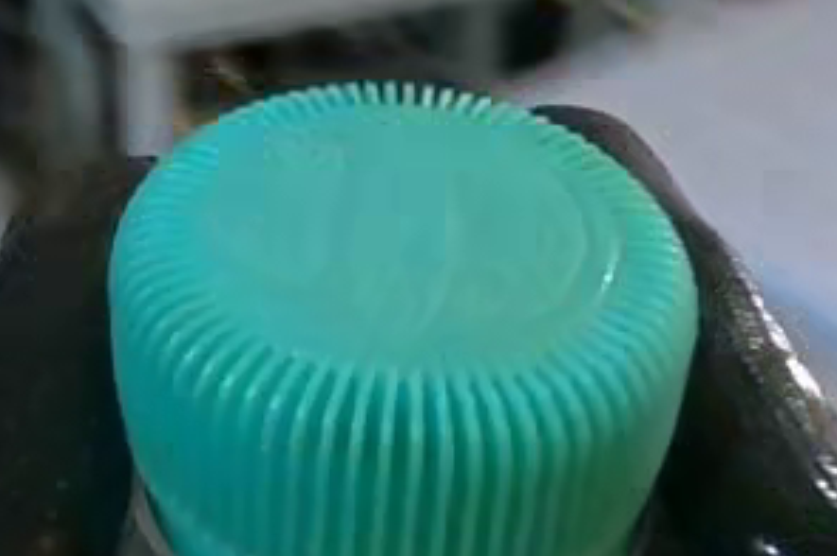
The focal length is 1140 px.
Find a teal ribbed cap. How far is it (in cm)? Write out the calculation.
Location: (407, 316)
Endpoints: (117, 374), (685, 374)
Size in the image = 685 - 117 = 568 px
Actual size: about 3.0 cm
Depth = focal length * actual size / size in the image = 1140 * 3.0 / 568 = 6.0 cm
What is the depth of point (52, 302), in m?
0.07
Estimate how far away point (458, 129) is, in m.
0.07
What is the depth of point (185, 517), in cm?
6.2
